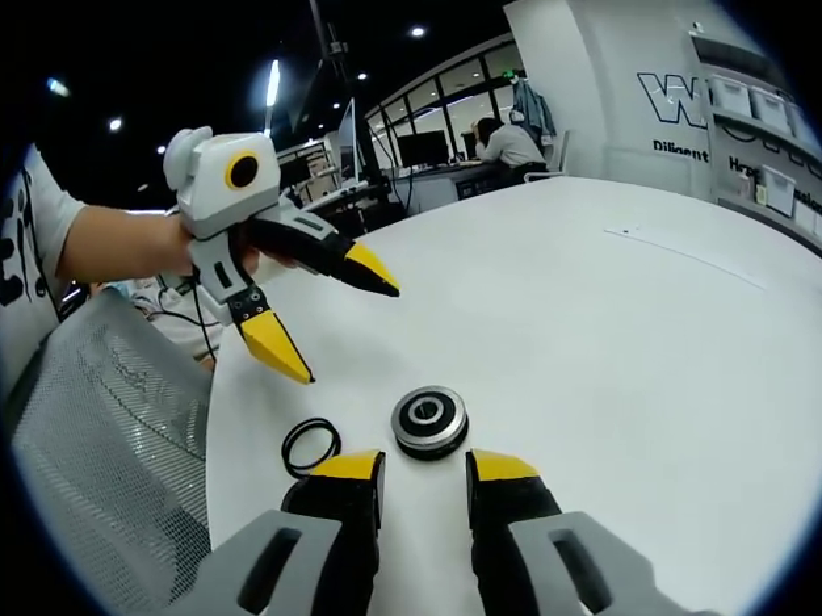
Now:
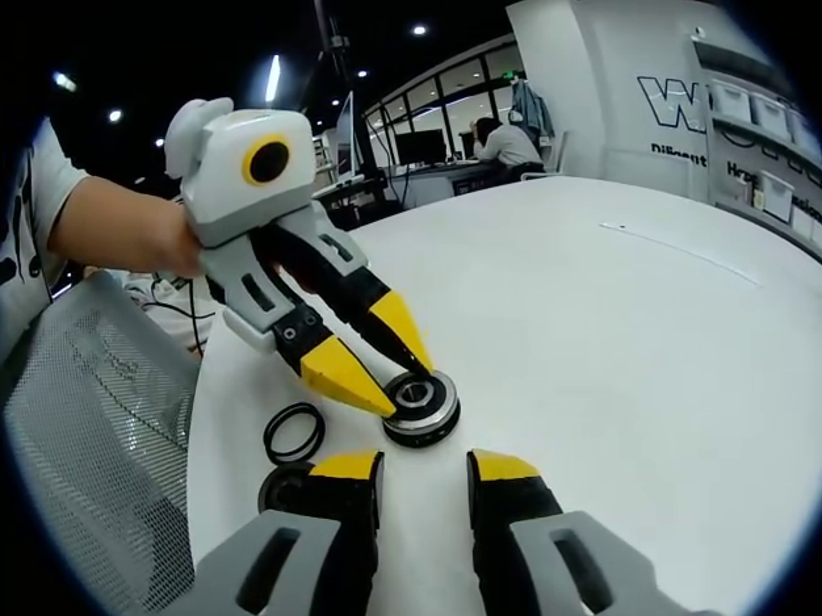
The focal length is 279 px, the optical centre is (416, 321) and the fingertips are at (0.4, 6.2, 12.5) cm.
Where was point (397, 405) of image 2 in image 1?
[409, 421]
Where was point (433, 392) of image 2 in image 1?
[443, 409]
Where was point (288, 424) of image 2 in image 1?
[305, 438]
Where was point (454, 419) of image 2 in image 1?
[463, 434]
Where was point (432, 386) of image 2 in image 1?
[442, 404]
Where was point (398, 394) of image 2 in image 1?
[410, 411]
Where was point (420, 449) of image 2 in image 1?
[431, 462]
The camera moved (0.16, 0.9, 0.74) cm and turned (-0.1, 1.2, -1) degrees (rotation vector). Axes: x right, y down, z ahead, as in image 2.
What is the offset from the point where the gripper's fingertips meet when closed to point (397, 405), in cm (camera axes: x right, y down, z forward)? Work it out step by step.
Match in image 1: (409, 421)
Lens distortion: too large to triangulate
Depth by eye ≈ 13.4 cm
Right of the camera ≈ -1.0 cm
Down from the camera ≈ 4.2 cm
Offset = (right, down, depth) - fingertips = (-1.0, 4.2, 13.4) - (0.4, 6.2, 12.5) = (-1.4, -2.0, 0.9) cm
Would closing now pinch that exact spot? no
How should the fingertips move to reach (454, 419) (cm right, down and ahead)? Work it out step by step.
Match in image 1: (463, 434)
Lens distortion: too large to triangulate
Depth by eye ≈ 13.2 cm
Right of the camera ≈ 1.9 cm
Down from the camera ≈ 4.9 cm
Offset = (right, down, depth) - fingertips = (1.9, 4.9, 13.2) - (0.4, 6.2, 12.5) = (1.5, -1.3, 0.7) cm
Would closing now pinch that exact spot? maybe
